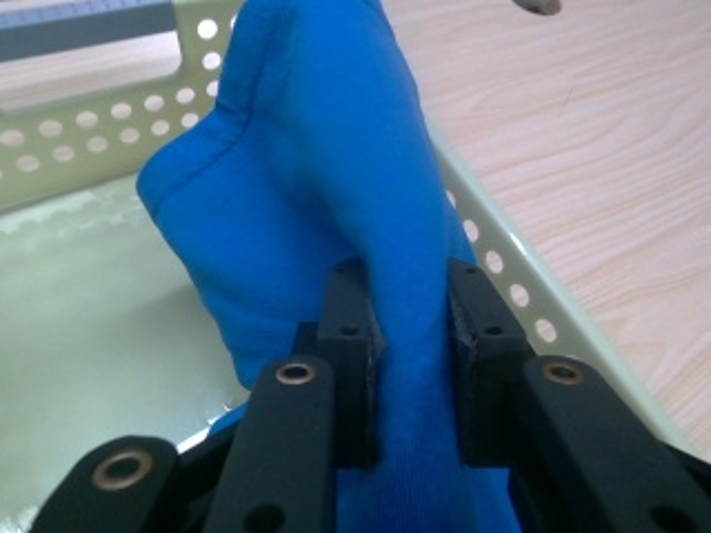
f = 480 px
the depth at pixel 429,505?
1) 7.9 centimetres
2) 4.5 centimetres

1)

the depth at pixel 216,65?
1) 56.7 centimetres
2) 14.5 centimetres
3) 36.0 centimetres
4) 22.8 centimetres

4)

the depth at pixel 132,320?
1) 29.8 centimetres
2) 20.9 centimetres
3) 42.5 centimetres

2)

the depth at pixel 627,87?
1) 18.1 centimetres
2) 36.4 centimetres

2)

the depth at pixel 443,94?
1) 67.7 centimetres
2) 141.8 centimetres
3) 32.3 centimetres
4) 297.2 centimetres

3)

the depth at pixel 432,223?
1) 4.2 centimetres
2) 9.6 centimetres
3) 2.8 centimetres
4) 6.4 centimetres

2)

